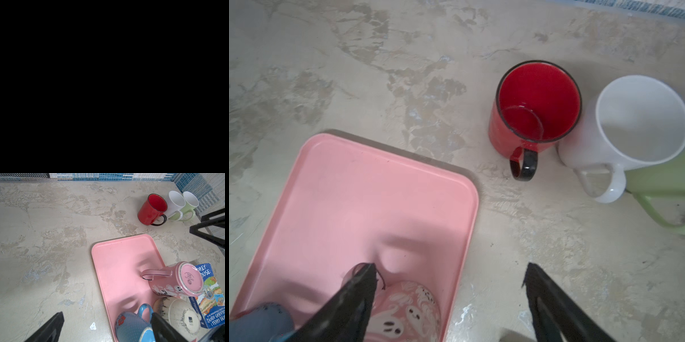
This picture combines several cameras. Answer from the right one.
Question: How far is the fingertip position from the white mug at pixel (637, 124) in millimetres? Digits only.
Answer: 260

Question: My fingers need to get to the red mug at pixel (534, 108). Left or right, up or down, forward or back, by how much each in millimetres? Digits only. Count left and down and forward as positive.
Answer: -122, -35, 218

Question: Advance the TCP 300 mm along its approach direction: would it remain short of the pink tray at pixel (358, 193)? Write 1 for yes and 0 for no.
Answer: 0

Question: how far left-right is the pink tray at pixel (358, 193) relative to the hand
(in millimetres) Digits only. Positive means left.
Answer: 130

